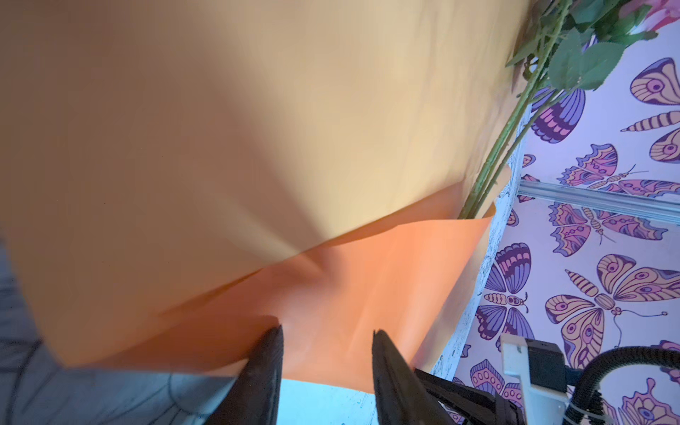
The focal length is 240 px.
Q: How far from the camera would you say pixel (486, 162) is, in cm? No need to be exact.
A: Roughly 23 cm.
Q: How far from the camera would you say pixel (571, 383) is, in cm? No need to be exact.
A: Roughly 21 cm.
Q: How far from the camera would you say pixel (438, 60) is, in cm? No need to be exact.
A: Roughly 13 cm.
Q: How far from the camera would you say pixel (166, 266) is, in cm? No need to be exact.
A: Roughly 6 cm.
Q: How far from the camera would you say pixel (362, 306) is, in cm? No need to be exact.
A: Roughly 14 cm.
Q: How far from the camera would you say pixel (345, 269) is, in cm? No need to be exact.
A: Roughly 12 cm.
